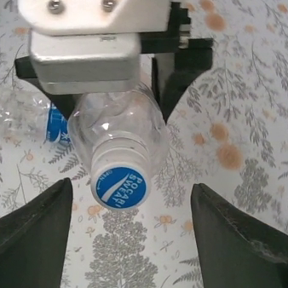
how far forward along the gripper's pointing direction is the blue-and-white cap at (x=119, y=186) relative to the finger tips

0.3 in

